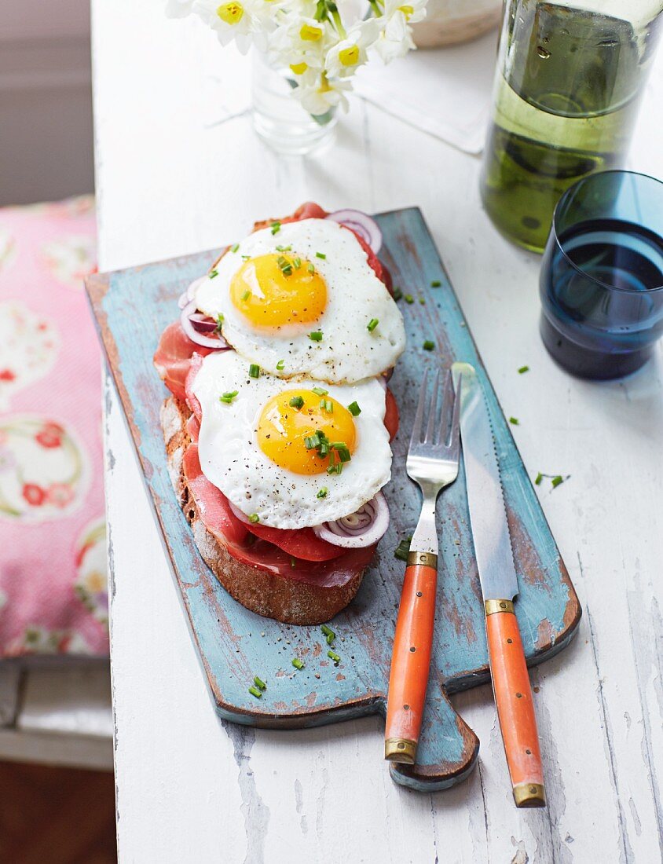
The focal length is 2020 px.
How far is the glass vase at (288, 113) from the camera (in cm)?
109.1
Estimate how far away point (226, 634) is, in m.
0.940
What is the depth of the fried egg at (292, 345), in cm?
96.0
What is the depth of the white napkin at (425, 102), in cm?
112.8
